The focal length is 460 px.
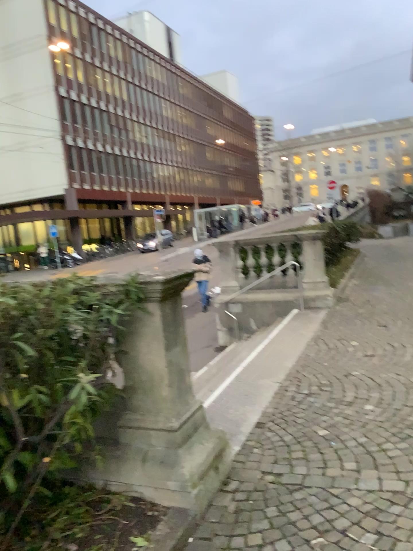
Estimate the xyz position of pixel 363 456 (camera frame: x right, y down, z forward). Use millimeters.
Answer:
(1099, 1298, 3166)

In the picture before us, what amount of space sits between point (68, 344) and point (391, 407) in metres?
2.83

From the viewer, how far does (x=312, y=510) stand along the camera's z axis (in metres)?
2.60

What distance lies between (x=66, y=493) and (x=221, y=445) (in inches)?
42.1

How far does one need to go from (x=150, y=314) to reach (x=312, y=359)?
269 cm

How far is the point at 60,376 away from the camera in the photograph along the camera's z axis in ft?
7.50

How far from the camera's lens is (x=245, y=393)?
4484 millimetres

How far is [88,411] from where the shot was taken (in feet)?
8.59

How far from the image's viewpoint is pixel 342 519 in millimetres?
2486

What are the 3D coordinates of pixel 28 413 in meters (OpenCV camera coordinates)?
(-1.00, 0.81, 2.56)

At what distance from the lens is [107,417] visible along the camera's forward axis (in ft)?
9.30

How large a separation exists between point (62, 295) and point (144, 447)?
108 cm

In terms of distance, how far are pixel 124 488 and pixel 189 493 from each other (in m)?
0.40

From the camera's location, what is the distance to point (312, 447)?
11.0 feet

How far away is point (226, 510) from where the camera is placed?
8.93 ft

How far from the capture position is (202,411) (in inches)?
132

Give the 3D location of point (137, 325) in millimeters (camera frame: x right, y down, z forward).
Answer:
(-426, 348, 2855)
